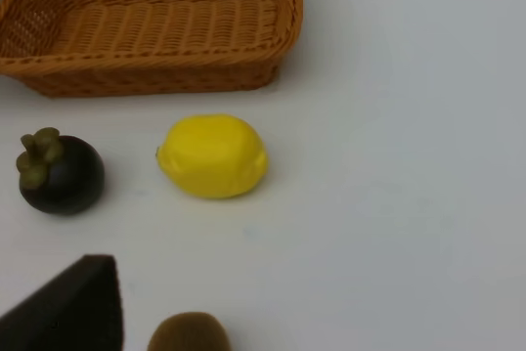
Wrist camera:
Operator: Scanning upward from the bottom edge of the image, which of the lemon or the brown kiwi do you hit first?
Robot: the brown kiwi
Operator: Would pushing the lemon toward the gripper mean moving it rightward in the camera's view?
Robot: yes
